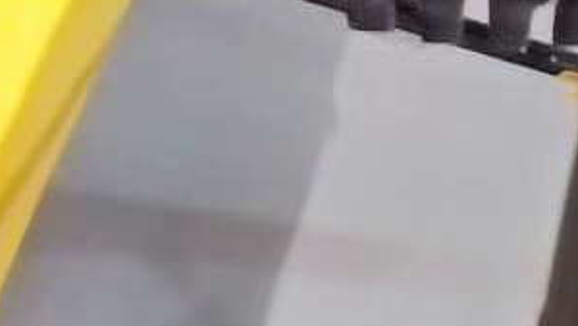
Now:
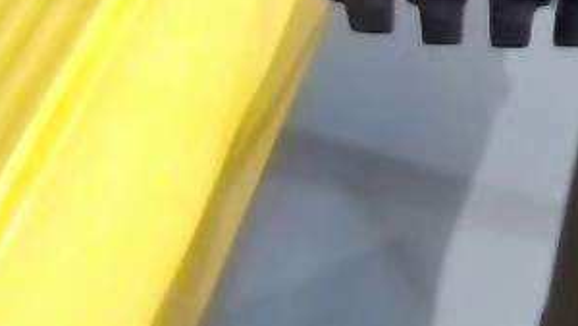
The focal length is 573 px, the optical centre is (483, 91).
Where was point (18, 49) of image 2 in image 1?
out of view
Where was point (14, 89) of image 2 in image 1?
out of view
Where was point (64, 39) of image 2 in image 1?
out of view
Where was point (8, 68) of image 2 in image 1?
out of view
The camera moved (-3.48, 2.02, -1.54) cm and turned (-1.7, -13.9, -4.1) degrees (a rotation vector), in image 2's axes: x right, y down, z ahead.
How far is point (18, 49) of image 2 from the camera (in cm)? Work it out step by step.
Same point in image 1: out of view, so can't triangulate
Depth ≈ 20.6 cm
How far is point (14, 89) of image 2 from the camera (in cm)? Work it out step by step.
Same point in image 1: out of view, so can't triangulate
Depth ≈ 20.3 cm
